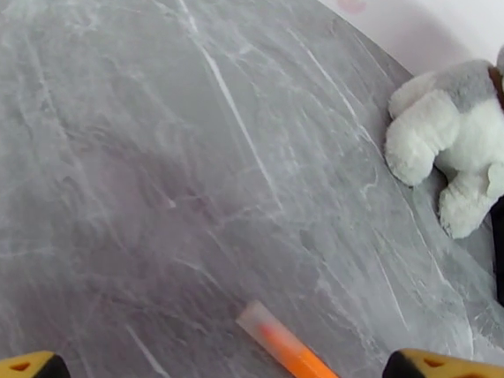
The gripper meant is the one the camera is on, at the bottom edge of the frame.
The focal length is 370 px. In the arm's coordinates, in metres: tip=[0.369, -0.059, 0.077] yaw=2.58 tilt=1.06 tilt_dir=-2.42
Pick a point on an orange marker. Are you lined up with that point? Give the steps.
Orange marker: pixel (255, 321)
Spot straight below the gripper: (159, 376)
Gap right in the image ≈ 0.043 m
Gap up in the image ≈ 0.029 m
Image right, in the arm's axes = (cos(yaw), sin(yaw)) = (cos(2.58), sin(2.58)) = (-0.846, 0.533)
Image up, in the arm's axes = (-sin(yaw), cos(yaw)) = (-0.533, -0.846)
Move = gap right * image right + gap up * image up = 0.043 * (-0.846, 0.533) + 0.029 * (-0.533, -0.846) = (-0.052, -0.002) m
Goal = tip + move = (0.369, -0.059) + (-0.052, -0.002) = (0.317, -0.061) m
Length of the move = sqrt((-0.052)^2 + (-0.002)^2) = 0.052 m
Lined up (within 0.02 m)? 0.052 >= 0.02, so no
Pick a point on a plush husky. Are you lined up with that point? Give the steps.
Plush husky: pixel (477, 121)
Spot straight below the gripper: (159, 376)
Gap right in the image ≈ 0.214 m
Gap up in the image ≈ 0.167 m
Image right, in the arm's axes = (cos(yaw), sin(yaw)) = (cos(2.58), sin(2.58)) = (-0.846, 0.533)
Image up, in the arm's axes = (-sin(yaw), cos(yaw)) = (-0.533, -0.846)
Move = gap right * image right + gap up * image up = 0.214 * (-0.846, 0.533) + 0.167 * (-0.533, -0.846) = (-0.270, -0.027) m
Goal = tip + move = (0.369, -0.059) + (-0.270, -0.027) = (0.099, -0.086) m
Length of the move = sqrt((-0.270)^2 + (-0.027)^2) = 0.271 m
Lined up (within 0.02 m)? 0.271 >= 0.02, so no
